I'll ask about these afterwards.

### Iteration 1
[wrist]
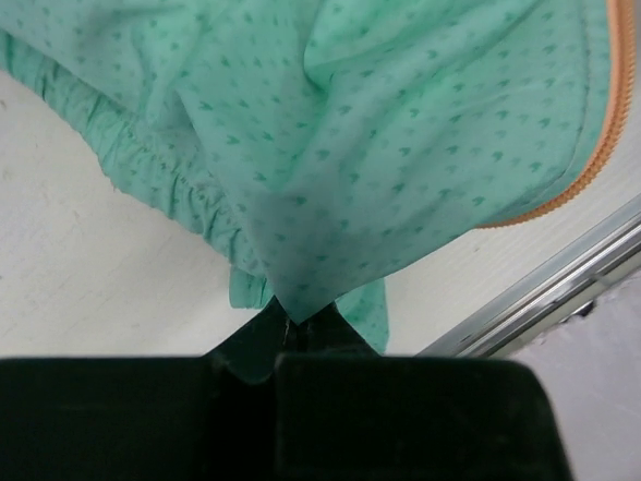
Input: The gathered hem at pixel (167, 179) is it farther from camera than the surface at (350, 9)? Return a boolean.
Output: true

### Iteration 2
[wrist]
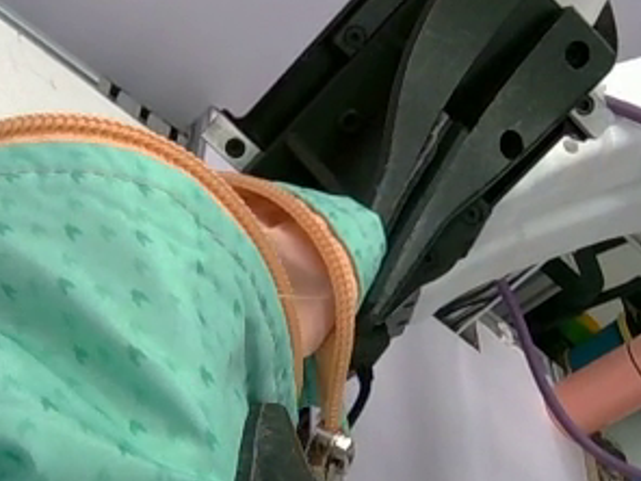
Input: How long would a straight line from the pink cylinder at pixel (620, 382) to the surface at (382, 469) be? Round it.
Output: approximately 36 centimeters
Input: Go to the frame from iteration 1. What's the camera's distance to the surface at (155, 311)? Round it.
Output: approximately 24 centimeters
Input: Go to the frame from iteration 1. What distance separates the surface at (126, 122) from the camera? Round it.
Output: approximately 18 centimeters
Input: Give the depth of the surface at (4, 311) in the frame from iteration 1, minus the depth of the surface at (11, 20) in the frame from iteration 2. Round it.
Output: -40 centimeters
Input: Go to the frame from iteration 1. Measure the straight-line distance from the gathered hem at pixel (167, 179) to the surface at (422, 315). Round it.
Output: approximately 16 centimeters
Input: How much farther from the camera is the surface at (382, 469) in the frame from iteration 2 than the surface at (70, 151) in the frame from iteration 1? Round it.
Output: 42 centimeters
